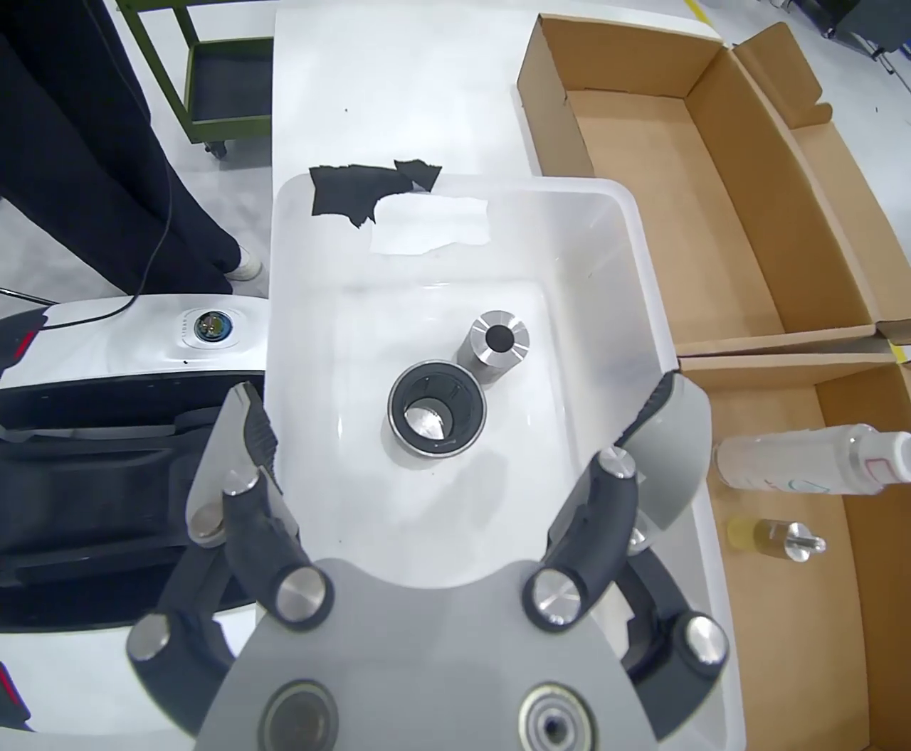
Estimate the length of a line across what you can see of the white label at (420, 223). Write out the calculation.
Real size ≈ 7.1 cm
Endpoints: (372, 228), (488, 217)
Size in pixels = √((488 - 372)² + (228 - 217)²) = 117 px
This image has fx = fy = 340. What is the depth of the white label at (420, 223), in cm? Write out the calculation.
Distance from the camera = focal length · real size / size in pixels = 340 · 7.1 / 117 = 20.6 cm
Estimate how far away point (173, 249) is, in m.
0.677
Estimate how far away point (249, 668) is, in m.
0.049
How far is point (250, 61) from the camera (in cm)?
97.8
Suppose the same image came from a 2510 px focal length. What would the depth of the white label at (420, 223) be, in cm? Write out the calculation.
Distance from the camera = focal length · real size / size in pixels = 2510 · 7.1 / 117 = 152.3 cm
